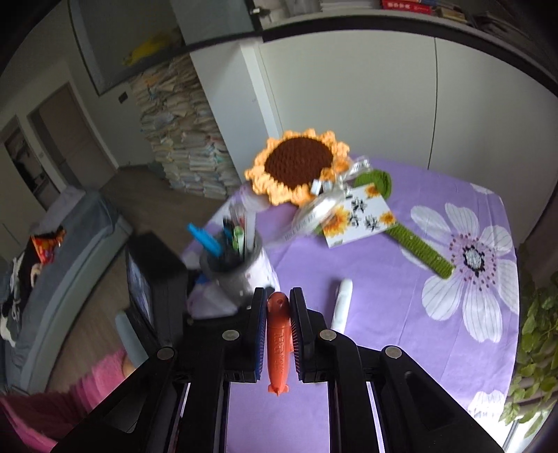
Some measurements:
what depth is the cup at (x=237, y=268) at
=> About 0.21 m from the camera.
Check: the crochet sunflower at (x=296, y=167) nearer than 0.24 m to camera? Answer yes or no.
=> no
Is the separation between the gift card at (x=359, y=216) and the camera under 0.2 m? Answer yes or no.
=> no
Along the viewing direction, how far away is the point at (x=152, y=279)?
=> Somewhere near 0.12 m.
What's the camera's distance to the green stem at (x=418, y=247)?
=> That's 0.25 m.
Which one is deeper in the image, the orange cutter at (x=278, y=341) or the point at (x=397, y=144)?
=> The point at (x=397, y=144), by depth.
